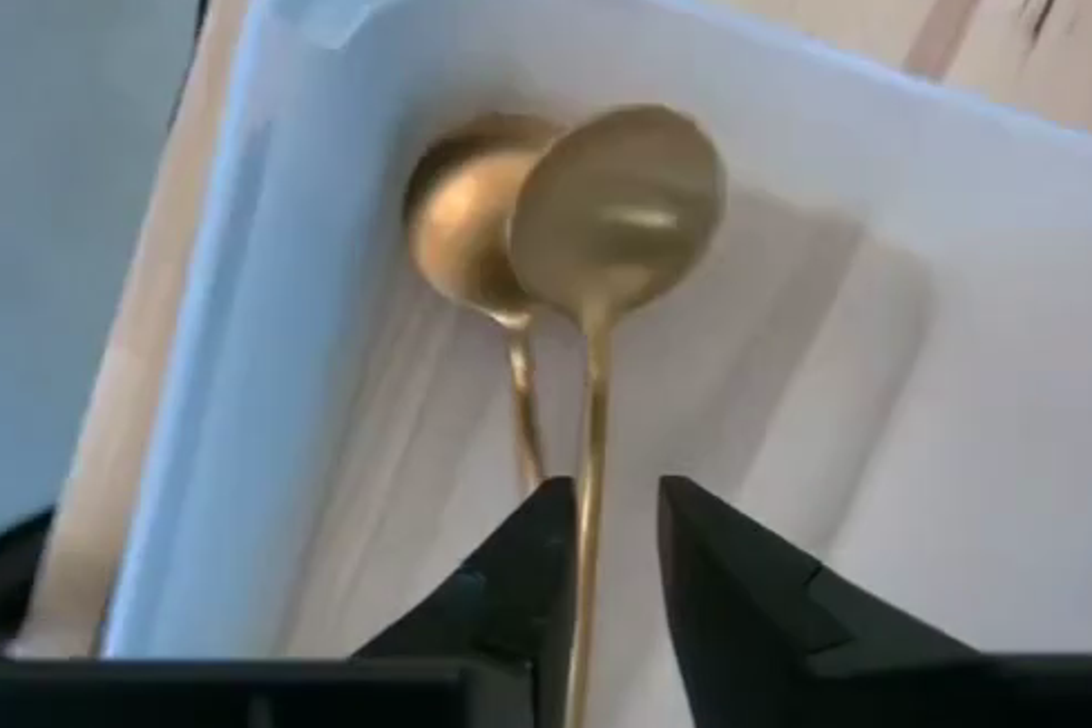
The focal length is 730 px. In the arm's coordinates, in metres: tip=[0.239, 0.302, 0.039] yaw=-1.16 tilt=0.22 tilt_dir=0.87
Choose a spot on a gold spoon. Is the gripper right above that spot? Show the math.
Gold spoon: pixel (612, 202)
Going straight down, the gripper lands at: (626, 442)
Gap right in the image ≈ -0.002 m
Gap up in the image ≈ 0.048 m
Image right, in the arm's axes = (cos(yaw), sin(yaw)) = (cos(-1.16), sin(-1.16)) = (0.399, -0.917)
Image up, in the arm's axes = (-sin(yaw), cos(yaw)) = (0.917, 0.399)
Move = gap right * image right + gap up * image up = -0.002 * (0.399, -0.917) + 0.048 * (0.917, 0.399) = (0.043, 0.021) m
Target = tip + move = (0.239, 0.302) + (0.043, 0.021) = (0.282, 0.323) m
Length of the move = sqrt(0.043^2 + 0.021^2) = 0.048 m
Lined up (within 0.02 m)? 0.048 >= 0.02, so no
